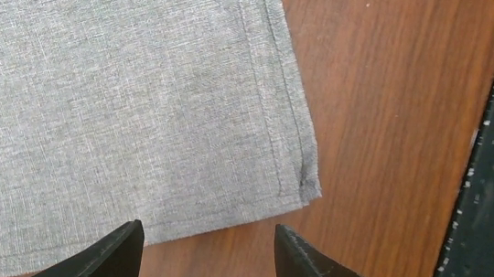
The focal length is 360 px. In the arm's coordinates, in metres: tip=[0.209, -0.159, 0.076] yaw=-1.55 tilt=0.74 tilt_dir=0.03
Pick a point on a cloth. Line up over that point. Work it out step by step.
Cloth: at (112, 88)
Where the gripper would land: (212, 202)
Offset right in the image ~ -0.057 m
Offset up in the image ~ 0.066 m
Image right, in the arm's axes = (cos(yaw), sin(yaw)) = (cos(-1.55), sin(-1.55)) = (0.021, -1.000)
Image up, in the arm's axes = (-sin(yaw), cos(yaw)) = (1.000, 0.021)
Move = offset right * image right + offset up * image up = -0.057 * (0.021, -1.000) + 0.066 * (1.000, 0.021) = (0.065, 0.058) m
Target = tip + move = (0.209, -0.159) + (0.065, 0.058) = (0.274, -0.101) m
Length of the move = sqrt(0.065**2 + 0.058**2) = 0.087 m
Lined up already (within 0.02 m)? 0.087 >= 0.02, so no
